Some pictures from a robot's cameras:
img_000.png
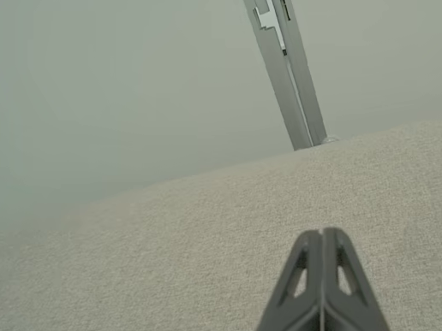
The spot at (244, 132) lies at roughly 845 mm from the camera.
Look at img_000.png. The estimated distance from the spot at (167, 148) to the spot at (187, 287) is 587 mm.
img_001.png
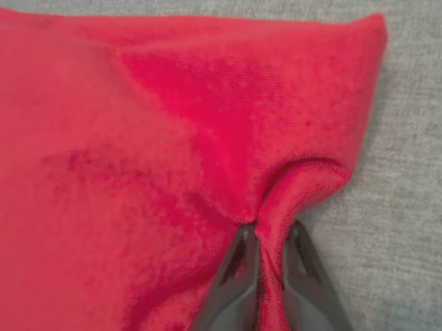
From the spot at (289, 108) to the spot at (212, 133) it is 24 mm.
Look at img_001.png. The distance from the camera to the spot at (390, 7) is 103 mm.
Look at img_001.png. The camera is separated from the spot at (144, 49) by 116 mm.
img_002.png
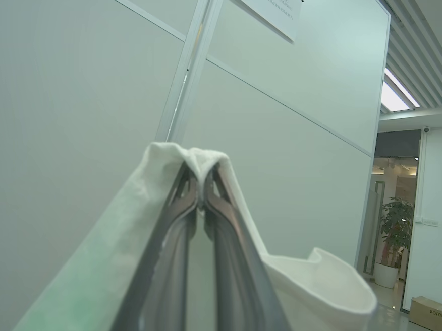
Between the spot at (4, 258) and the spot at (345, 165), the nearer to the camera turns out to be the spot at (4, 258).
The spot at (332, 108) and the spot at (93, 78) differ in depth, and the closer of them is the spot at (93, 78).
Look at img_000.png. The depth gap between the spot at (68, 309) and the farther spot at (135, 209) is 146 mm.
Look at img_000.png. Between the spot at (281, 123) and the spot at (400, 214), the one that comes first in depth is the spot at (400, 214).
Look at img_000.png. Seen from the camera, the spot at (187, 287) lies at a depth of 324 mm.
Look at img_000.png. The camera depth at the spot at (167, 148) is 893 mm.
